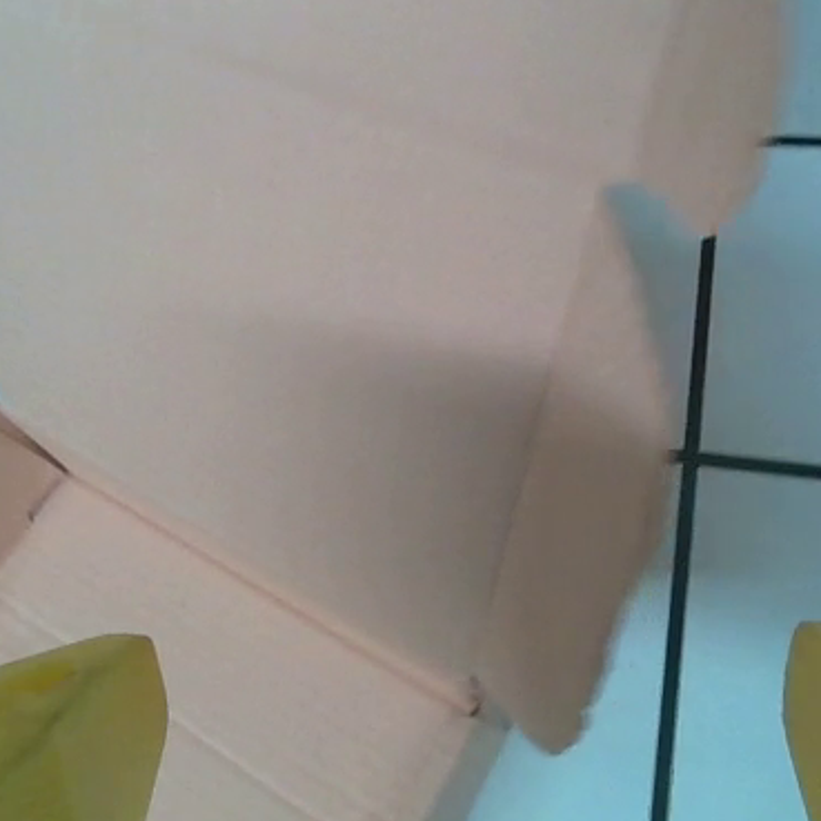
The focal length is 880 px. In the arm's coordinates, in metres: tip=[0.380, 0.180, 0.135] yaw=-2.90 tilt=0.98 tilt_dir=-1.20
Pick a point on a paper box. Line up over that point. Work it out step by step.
Paper box: at (270, 136)
Spot straight below the gripper: (533, 727)
Gap right in the picture ≈ -0.035 m
Gap up in the picture ≈ 0.091 m
Picture right, in the arm's axes = (cos(yaw), sin(yaw)) = (cos(-2.90), sin(-2.90)) = (-0.971, -0.239)
Picture up, in the arm's axes = (-sin(yaw), cos(yaw)) = (0.239, -0.971)
Move = gap right * picture right + gap up * picture up = -0.035 * (-0.971, -0.239) + 0.091 * (0.239, -0.971) = (0.056, -0.080) m
New position = tip + move = (0.380, 0.180) + (0.056, -0.080) = (0.436, 0.100) m
Length of the move = sqrt(0.056^2 + (-0.080)^2) = 0.098 m
Lined up already (within 0.02 m)? 0.098 >= 0.02, so no
